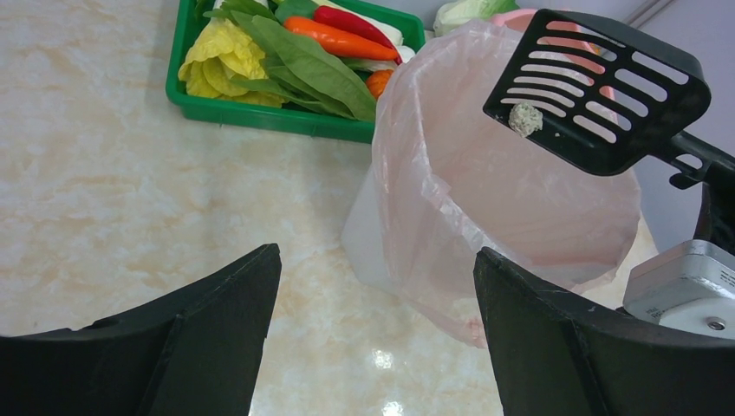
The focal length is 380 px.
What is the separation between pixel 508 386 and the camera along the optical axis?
4.36 inches

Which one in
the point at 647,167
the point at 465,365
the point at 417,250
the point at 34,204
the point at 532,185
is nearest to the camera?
the point at 417,250

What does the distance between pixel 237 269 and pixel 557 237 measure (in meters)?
0.31

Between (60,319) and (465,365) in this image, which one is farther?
(465,365)

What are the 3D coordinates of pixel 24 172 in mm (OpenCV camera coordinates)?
(-388, -40, 411)

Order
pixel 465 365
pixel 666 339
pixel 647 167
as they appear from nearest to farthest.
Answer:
pixel 666 339
pixel 465 365
pixel 647 167

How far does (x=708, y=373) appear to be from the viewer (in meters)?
0.05

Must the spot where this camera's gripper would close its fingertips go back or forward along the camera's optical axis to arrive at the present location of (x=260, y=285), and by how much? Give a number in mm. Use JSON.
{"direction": "back", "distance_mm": 24}

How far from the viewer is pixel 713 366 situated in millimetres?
45

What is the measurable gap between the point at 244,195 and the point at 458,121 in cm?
28.6

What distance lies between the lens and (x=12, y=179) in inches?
15.96

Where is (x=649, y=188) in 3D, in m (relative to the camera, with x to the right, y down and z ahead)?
(0.618, -0.044, 0.829)

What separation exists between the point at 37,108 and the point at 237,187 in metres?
0.24

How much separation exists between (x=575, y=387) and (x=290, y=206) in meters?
0.46

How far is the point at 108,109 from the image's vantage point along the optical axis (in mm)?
467

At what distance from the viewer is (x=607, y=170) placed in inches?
10.98

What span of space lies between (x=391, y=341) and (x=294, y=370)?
0.13m

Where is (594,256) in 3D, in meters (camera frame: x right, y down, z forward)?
(0.174, 0.038, 0.294)

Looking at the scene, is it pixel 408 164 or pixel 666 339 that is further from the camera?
pixel 408 164

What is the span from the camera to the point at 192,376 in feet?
0.26

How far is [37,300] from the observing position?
37.7 cm

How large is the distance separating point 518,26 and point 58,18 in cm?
67.3

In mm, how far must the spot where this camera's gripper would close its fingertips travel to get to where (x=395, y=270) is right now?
168

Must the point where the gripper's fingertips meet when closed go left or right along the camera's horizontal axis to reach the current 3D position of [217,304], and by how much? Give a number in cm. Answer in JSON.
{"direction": "left", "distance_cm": 3.9}

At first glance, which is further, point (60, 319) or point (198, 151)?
point (198, 151)

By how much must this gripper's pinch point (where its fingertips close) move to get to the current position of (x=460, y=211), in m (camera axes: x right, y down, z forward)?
(0.057, -0.017, 0.096)

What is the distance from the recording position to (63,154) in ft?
1.42
